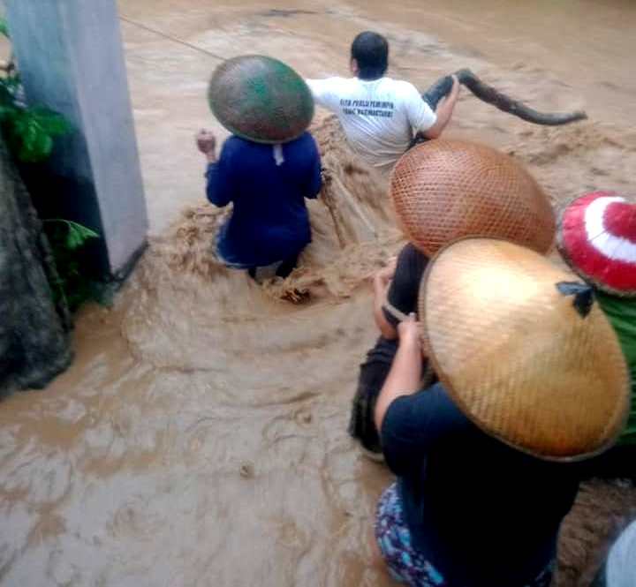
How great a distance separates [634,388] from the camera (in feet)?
7.27

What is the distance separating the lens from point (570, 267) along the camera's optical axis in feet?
6.71

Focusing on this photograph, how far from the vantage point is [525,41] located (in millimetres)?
8352

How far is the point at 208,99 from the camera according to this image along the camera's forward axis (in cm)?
321

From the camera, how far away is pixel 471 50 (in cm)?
802

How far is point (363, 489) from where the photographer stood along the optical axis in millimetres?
2734

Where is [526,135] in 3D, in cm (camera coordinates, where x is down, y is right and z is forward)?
(-137, 180, 587)

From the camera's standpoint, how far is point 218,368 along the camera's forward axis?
10.8 feet

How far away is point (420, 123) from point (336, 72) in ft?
11.7

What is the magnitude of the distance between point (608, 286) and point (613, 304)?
86mm

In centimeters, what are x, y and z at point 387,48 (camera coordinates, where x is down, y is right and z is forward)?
(-139, 39, 383)

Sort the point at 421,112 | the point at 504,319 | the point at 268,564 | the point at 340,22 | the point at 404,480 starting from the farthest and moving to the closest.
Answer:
the point at 340,22 > the point at 421,112 > the point at 268,564 > the point at 404,480 > the point at 504,319

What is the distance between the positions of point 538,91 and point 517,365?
623 centimetres

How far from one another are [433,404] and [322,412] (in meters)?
1.46

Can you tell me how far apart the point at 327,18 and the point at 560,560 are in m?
7.81

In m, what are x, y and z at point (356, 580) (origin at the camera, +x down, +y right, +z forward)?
(1.03, 0.14, 2.44)

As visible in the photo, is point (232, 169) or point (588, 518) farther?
point (232, 169)

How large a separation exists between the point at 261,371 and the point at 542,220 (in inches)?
67.0

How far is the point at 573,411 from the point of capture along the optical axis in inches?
54.3

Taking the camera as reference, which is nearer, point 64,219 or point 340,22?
point 64,219

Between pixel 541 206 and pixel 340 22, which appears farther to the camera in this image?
pixel 340 22

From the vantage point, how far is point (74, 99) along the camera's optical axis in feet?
9.62

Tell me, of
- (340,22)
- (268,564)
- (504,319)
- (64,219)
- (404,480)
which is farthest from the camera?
(340,22)
